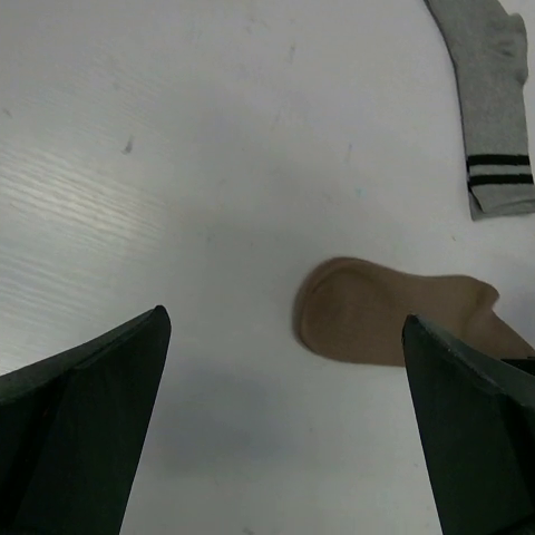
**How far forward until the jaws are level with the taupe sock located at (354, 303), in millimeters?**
121 millimeters forward.

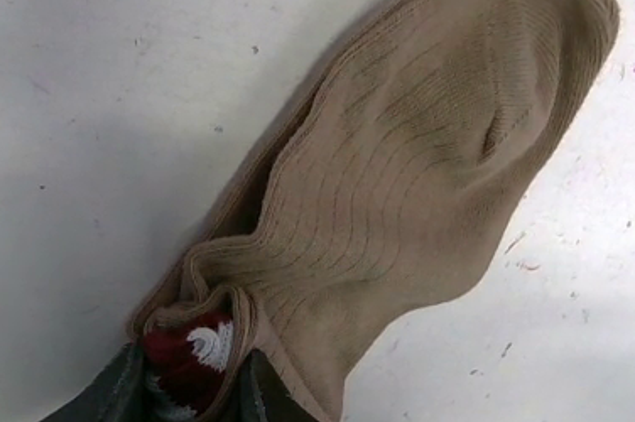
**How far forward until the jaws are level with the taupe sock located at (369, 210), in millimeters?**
33 millimeters forward.

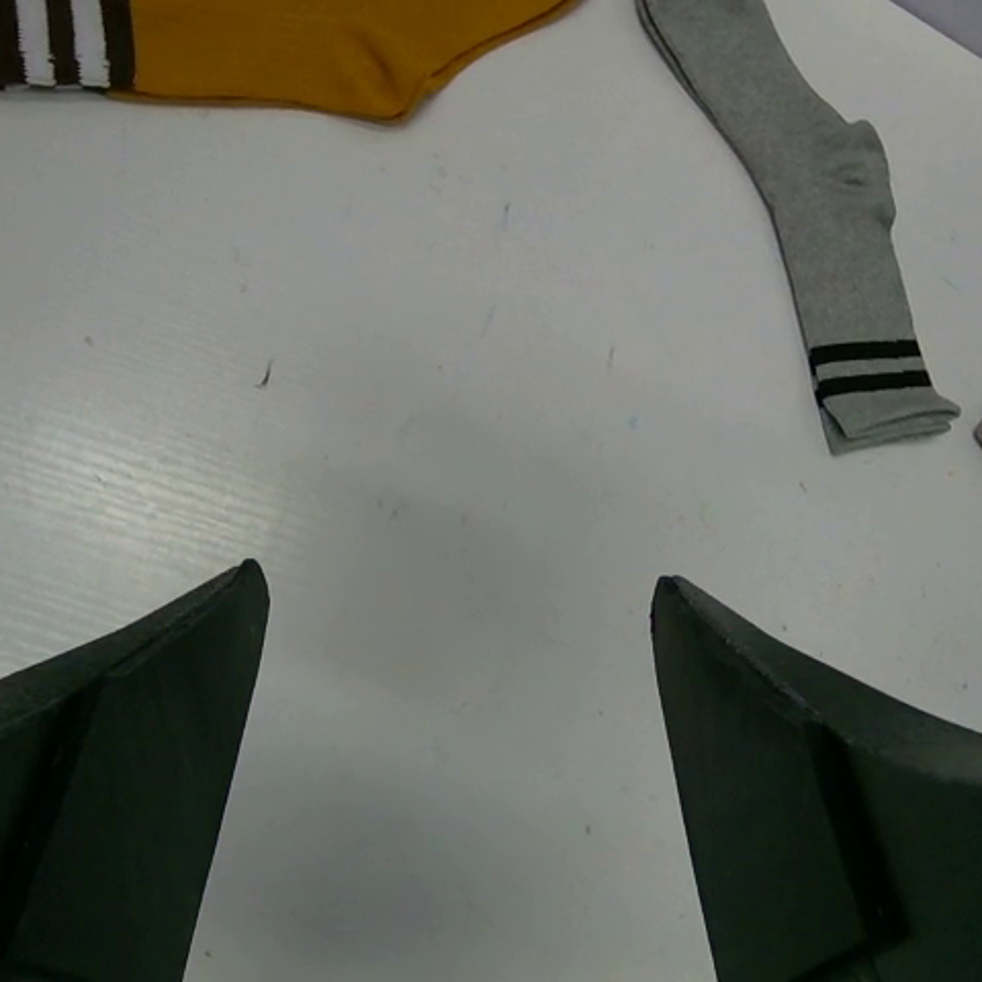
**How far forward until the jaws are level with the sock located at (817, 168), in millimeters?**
354 millimeters forward.

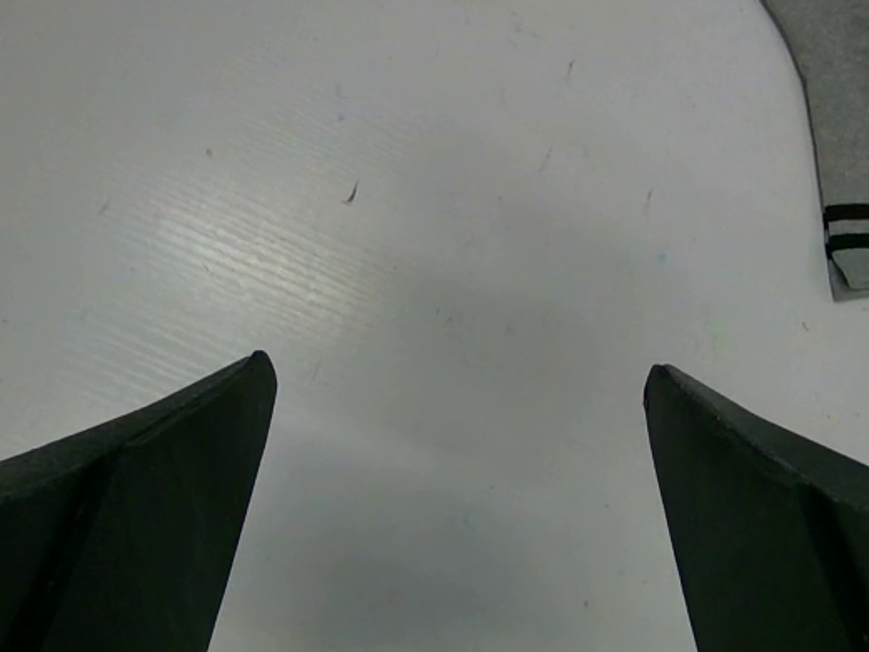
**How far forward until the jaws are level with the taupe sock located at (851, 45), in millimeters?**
312 millimeters forward.

